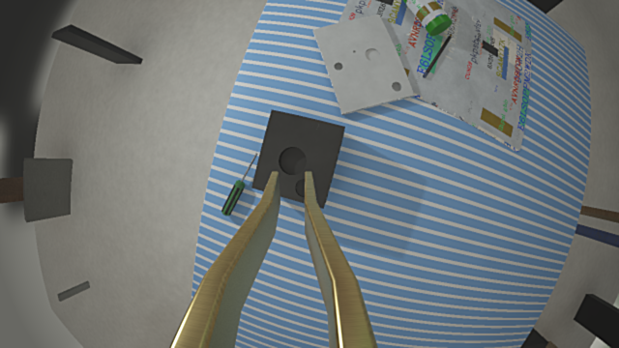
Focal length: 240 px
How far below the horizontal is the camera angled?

about 82°

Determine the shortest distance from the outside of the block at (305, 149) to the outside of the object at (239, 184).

about 2.6 centimetres

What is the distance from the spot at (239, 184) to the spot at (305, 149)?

about 14.9 centimetres

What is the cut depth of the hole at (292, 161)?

about 1.2 centimetres

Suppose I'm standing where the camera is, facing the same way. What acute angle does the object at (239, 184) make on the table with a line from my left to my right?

about 59°

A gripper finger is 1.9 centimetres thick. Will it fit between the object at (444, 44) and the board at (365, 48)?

yes

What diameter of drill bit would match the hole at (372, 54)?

about 2.7 centimetres

